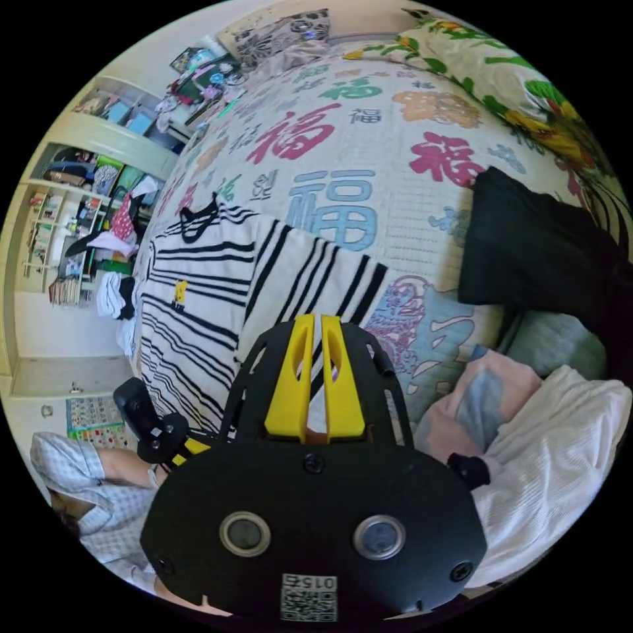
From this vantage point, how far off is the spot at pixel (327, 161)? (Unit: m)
0.253 m
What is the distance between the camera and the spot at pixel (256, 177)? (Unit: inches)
12.6 in
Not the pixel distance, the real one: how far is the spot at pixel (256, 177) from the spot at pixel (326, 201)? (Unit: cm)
21.1 cm
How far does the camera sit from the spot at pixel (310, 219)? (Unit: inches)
10.3 in
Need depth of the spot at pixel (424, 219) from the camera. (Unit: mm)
200 mm
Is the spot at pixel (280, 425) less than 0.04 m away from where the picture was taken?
no
